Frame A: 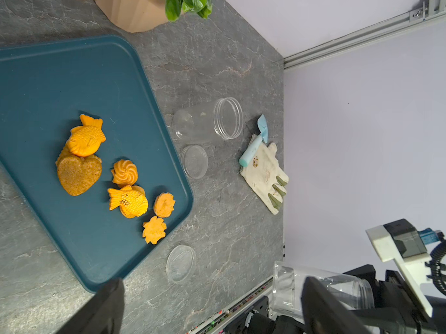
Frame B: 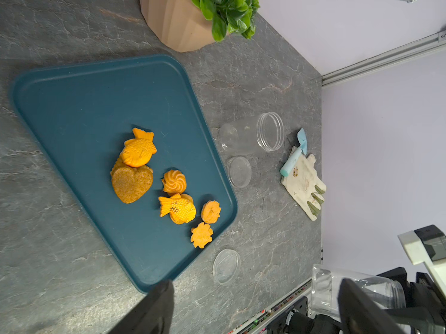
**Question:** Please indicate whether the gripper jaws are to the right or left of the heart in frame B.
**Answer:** Right.

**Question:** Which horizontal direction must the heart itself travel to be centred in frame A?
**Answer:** Right.

